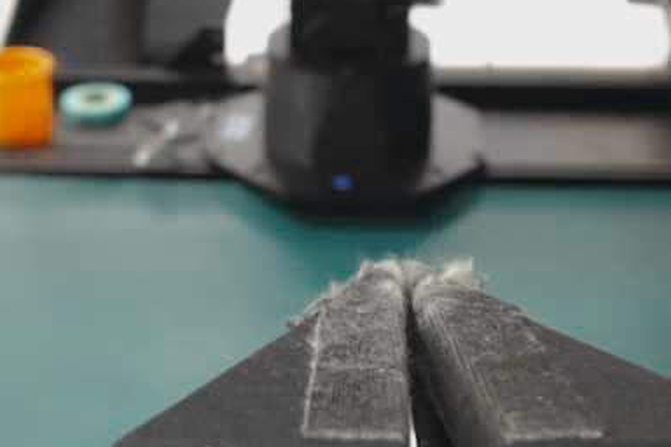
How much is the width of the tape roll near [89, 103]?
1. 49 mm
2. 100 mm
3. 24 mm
1
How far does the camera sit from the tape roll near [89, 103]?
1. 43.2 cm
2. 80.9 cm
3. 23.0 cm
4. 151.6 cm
2
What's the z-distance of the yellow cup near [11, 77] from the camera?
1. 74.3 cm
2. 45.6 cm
1
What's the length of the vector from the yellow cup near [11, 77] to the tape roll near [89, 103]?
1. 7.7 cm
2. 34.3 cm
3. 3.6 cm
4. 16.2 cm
1
